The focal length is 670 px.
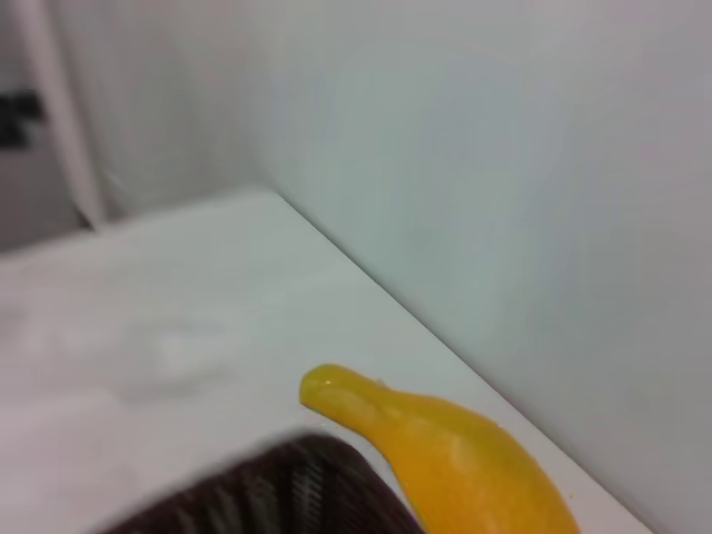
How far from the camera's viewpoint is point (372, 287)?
69.5 cm

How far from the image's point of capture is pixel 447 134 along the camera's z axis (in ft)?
1.677

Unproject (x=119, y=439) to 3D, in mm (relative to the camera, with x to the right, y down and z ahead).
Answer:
(-187, 131, 520)

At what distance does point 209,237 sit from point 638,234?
0.488m

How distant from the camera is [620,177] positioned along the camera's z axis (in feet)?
1.277

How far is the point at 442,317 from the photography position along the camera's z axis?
616 millimetres

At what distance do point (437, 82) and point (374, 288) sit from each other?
254 millimetres

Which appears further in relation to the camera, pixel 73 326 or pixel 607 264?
pixel 73 326

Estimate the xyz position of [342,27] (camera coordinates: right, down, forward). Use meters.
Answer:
(-0.018, -0.208, 0.583)

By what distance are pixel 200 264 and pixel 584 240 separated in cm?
42.1

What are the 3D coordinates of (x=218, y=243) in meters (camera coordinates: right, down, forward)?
(-0.160, -0.028, 0.743)

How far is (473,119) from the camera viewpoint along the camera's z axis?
0.480 meters

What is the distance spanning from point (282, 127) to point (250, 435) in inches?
14.61

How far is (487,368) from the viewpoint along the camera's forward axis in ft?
1.911

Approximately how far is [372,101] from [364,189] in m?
0.097

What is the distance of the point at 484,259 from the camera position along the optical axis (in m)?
0.529

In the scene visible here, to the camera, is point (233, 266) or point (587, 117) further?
point (233, 266)

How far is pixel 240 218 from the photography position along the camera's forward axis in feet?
2.579

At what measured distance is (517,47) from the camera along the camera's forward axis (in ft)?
1.377

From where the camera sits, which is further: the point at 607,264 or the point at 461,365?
the point at 461,365

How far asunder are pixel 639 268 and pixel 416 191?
0.221 m
